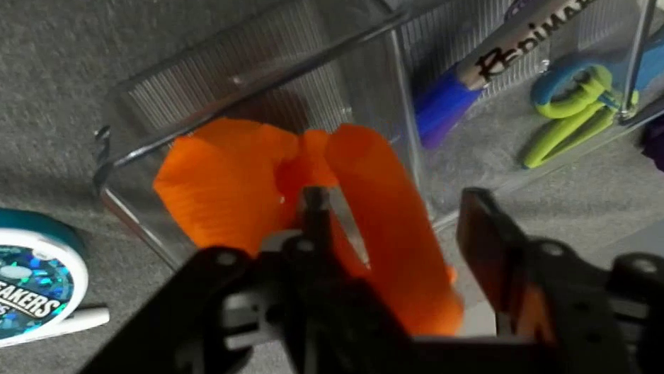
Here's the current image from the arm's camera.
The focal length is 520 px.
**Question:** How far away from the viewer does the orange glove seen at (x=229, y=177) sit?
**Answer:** 159 mm

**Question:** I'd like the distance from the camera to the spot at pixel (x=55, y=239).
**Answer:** 225 mm

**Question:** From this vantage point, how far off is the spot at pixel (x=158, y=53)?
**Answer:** 201 mm

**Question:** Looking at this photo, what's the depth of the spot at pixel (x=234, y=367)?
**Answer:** 119 mm

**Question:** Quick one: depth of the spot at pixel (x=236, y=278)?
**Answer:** 112 mm

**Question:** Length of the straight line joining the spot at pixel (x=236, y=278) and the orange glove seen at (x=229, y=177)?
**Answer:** 53 mm

